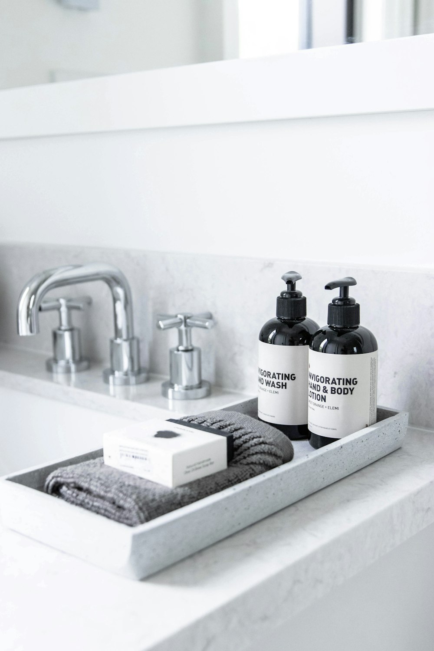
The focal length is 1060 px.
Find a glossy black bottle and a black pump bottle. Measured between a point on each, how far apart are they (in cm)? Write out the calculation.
Glossy black bottle: at (341, 335), depth ~ 116.7 cm
Black pump bottle: at (341, 372), depth ~ 116.1 cm
Gap in the image plane ~ 4.1 cm
Depth gap = 116.7 - 116.1 = 0.6 cm
Distance = sqrt(gap in the image plane**2 + depth gap**2) = sqrt(4.1**2 + 0.6**2) = 4.1 cm
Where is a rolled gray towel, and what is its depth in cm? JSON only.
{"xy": [164, 499], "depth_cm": 98.3}
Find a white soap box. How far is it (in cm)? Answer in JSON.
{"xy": [166, 452], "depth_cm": 99.8}
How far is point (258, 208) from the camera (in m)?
1.438
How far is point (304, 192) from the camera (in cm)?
138.5
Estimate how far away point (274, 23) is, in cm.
138.8
